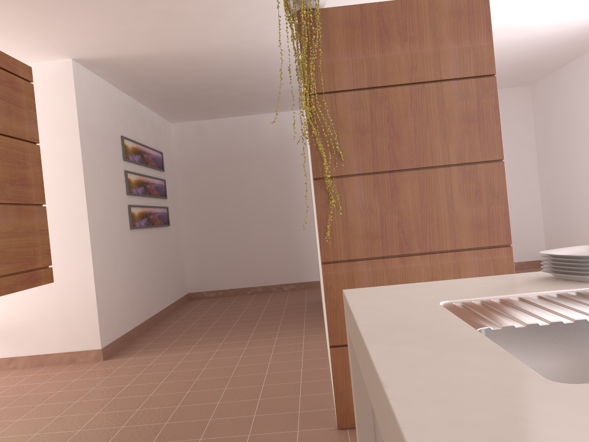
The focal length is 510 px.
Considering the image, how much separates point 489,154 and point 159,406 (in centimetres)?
229

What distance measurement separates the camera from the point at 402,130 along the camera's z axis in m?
2.40

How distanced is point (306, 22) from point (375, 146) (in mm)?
662

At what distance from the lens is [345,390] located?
2428 millimetres

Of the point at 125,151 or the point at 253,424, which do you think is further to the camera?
the point at 125,151

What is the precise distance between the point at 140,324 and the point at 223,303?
160cm

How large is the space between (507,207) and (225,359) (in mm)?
2396

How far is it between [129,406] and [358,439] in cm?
204

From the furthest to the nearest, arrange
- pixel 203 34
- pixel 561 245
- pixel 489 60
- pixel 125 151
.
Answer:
pixel 561 245
pixel 125 151
pixel 203 34
pixel 489 60

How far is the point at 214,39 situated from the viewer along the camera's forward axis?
4062 mm

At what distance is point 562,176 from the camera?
20.9 ft

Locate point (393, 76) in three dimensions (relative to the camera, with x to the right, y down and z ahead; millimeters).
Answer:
(467, -678, 2400)

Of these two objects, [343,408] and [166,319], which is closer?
[343,408]

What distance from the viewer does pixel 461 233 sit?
94.4 inches

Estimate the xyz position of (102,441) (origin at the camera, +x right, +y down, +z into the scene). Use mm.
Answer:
(-969, 1111, 2568)

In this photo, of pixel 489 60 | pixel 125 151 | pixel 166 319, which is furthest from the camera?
pixel 166 319

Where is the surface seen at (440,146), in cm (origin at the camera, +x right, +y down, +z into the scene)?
(69, -35, 240)

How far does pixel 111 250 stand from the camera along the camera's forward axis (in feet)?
15.1

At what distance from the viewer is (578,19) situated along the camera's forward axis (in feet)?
14.6

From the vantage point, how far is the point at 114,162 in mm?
4892

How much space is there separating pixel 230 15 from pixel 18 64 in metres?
1.51

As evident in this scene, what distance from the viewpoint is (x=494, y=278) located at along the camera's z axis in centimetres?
148

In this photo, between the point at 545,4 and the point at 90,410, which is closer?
the point at 90,410
